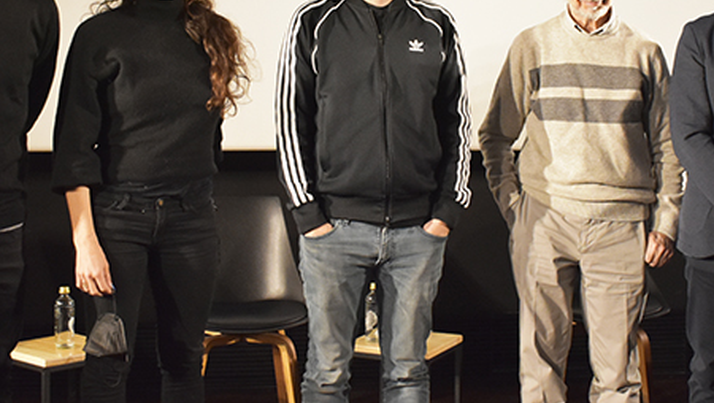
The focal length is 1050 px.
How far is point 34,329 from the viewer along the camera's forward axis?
4.22 metres

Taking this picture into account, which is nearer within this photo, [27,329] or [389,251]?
[389,251]

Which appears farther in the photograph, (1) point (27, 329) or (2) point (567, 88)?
(1) point (27, 329)

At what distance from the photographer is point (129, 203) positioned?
239 centimetres

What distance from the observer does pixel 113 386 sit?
2418mm

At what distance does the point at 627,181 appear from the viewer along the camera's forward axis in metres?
2.67

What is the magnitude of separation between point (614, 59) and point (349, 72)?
2.29 feet

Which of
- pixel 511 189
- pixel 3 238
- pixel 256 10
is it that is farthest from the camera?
pixel 256 10

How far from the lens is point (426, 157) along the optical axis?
2562 mm

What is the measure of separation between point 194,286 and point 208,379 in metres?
1.89

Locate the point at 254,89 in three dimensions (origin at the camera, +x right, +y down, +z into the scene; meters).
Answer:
(-0.38, -0.42, 3.90)

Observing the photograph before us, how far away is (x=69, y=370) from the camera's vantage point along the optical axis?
327cm

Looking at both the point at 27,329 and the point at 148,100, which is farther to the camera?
the point at 27,329

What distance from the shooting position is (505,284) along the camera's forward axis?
4.41 m

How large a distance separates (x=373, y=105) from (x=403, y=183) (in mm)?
200

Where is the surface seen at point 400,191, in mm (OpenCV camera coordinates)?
(106, -25, 2528)

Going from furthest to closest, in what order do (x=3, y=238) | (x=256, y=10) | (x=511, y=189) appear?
1. (x=256, y=10)
2. (x=511, y=189)
3. (x=3, y=238)

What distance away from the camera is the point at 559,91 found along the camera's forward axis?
268cm

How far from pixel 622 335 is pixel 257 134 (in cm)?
173

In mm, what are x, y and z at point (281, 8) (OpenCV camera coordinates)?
(-277, -710, 3856)

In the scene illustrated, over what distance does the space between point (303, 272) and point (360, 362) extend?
1.75 meters

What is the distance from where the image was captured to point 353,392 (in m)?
4.27

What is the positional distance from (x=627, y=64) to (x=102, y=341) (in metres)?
1.46
